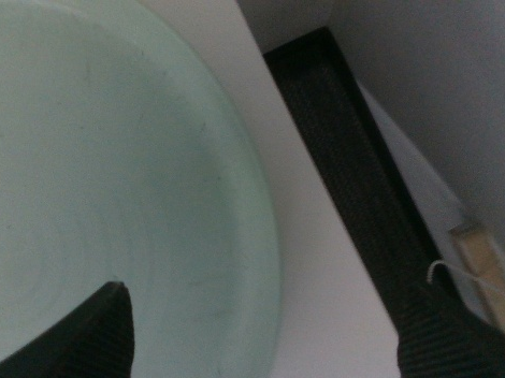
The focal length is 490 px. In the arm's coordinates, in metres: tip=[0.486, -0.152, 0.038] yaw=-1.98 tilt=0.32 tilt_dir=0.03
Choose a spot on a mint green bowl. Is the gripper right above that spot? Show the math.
Mint green bowl: pixel (55, 171)
Going straight down, the gripper lands at: (275, 281)
Offset right in the picture ~ -0.075 m
Offset up in the picture ~ 0.035 m
Picture right, in the arm's axes = (cos(yaw), sin(yaw)) = (cos(-1.98), sin(-1.98)) = (-0.398, -0.917)
Picture up, in the arm's axes = (-sin(yaw), cos(yaw)) = (0.917, -0.398)
Move = offset right * picture right + offset up * picture up = -0.075 * (-0.398, -0.917) + 0.035 * (0.917, -0.398) = (0.062, 0.055) m
Goal = tip + move = (0.486, -0.152) + (0.062, 0.055) = (0.548, -0.097) m
Distance to move = sqrt(0.062**2 + 0.055**2) = 0.083 m
Lined up (within 0.02 m)? 0.083 >= 0.02, so no
